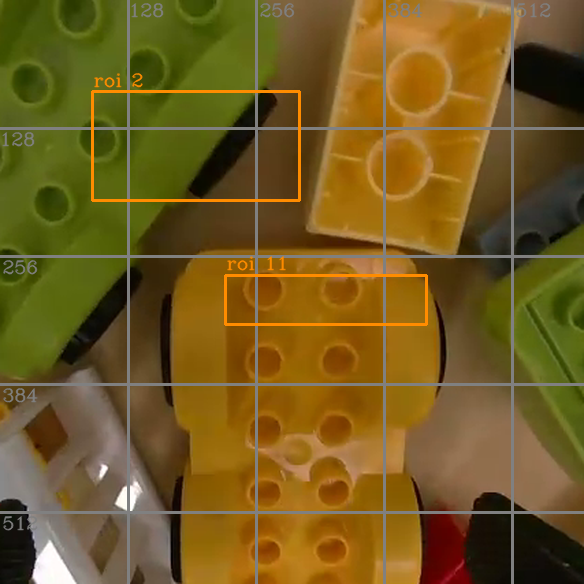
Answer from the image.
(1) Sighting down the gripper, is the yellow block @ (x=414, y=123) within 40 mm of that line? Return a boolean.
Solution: false
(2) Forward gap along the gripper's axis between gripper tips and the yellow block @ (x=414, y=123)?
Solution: 50 mm
